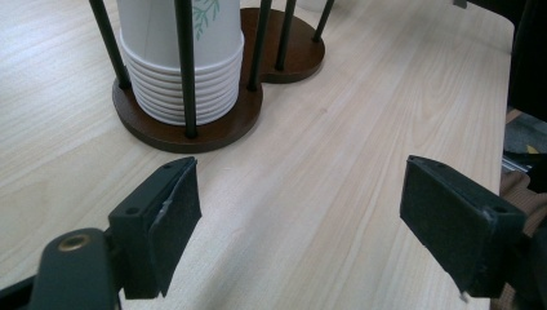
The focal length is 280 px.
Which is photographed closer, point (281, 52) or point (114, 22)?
point (281, 52)

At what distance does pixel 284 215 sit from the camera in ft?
0.573

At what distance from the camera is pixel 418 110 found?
0.259 metres

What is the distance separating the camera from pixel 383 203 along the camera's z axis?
0.192 metres

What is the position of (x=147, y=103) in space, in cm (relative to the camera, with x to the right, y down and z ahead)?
(-8.0, -3.3, 17.7)

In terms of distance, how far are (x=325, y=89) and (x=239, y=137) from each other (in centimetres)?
10.0

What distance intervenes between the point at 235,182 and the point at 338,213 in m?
0.070

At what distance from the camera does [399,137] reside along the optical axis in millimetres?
234

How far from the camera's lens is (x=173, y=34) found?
136 mm

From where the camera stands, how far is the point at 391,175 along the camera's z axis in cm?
20.8

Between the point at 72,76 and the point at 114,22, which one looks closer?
the point at 72,76

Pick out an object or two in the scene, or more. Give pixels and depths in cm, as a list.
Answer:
- holder [194, 132]: 17.7 cm

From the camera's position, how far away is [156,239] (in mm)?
67

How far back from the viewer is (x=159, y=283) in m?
0.068

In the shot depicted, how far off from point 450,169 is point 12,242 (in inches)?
7.78

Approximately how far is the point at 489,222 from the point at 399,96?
8.91 inches

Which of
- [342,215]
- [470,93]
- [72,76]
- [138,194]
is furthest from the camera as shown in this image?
[470,93]

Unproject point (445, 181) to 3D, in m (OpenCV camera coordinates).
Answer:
(0.049, 0.008, 0.080)
